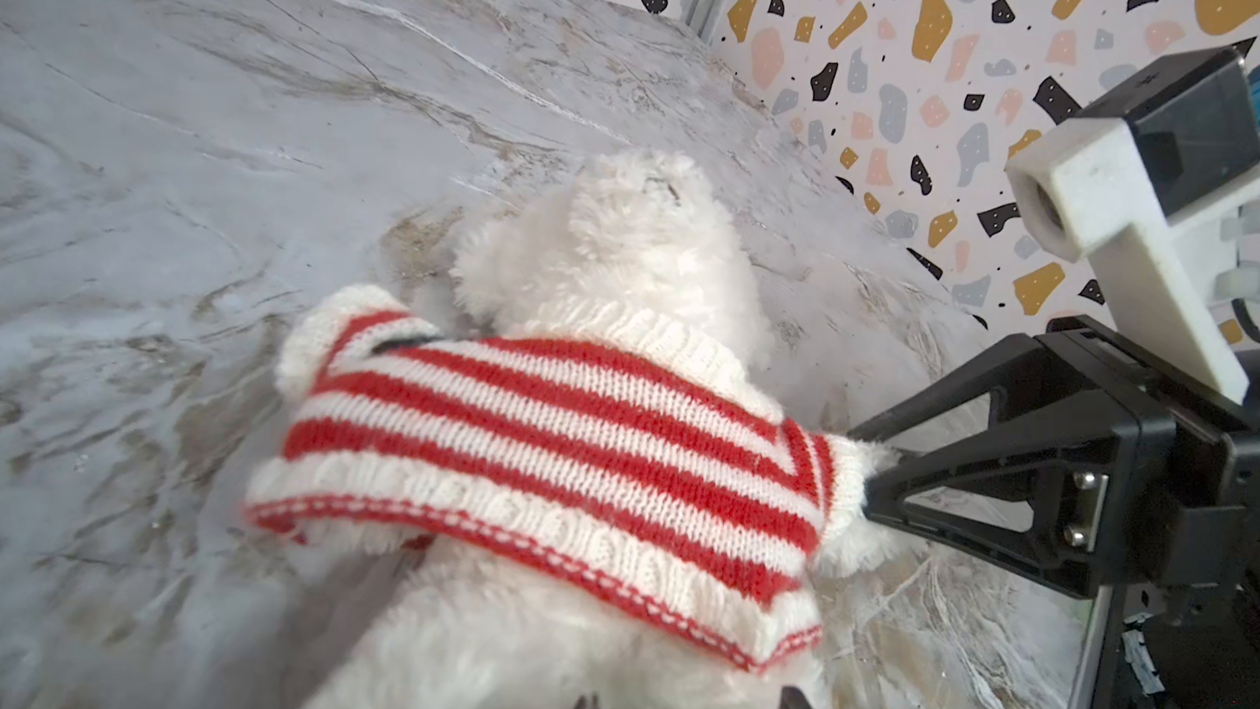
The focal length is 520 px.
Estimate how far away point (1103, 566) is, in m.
0.173
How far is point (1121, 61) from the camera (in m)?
0.498
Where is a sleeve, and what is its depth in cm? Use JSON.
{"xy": [359, 319], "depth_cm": 15.5}
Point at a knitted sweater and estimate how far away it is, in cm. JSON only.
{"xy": [587, 443], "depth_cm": 12.9}
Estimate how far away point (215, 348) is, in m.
0.189
